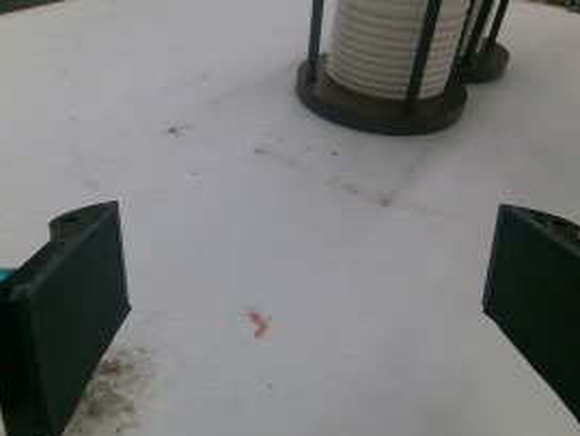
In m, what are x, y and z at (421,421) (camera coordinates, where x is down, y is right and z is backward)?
(0.059, 0.038, -0.136)

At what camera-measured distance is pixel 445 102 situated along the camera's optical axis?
0.287 m

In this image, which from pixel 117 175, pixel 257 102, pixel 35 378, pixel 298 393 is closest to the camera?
pixel 35 378

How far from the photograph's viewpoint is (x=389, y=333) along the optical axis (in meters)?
0.161

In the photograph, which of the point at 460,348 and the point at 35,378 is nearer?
the point at 35,378

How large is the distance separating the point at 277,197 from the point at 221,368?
9.4cm

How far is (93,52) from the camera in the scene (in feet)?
1.117

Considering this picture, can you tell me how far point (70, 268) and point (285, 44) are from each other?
1.139 ft

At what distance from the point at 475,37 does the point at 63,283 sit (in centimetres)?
32.8

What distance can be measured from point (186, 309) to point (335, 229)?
74 millimetres

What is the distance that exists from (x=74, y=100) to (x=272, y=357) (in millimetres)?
213

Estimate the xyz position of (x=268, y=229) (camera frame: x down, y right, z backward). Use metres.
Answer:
(0.005, -0.009, -0.198)

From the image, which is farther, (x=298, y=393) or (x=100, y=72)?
(x=100, y=72)

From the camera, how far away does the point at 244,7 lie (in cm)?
46.6

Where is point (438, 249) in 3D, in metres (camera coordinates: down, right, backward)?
(0.013, 0.062, -0.199)

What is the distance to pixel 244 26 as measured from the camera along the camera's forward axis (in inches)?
16.34

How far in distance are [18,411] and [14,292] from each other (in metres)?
0.019

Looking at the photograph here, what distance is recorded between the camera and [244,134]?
0.857 feet

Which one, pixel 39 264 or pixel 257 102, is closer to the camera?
pixel 39 264

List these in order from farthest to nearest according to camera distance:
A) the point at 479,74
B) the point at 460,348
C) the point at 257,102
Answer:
the point at 479,74
the point at 257,102
the point at 460,348

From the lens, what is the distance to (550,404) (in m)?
0.145

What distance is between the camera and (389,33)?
10.12 inches

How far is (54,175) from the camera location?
214 millimetres
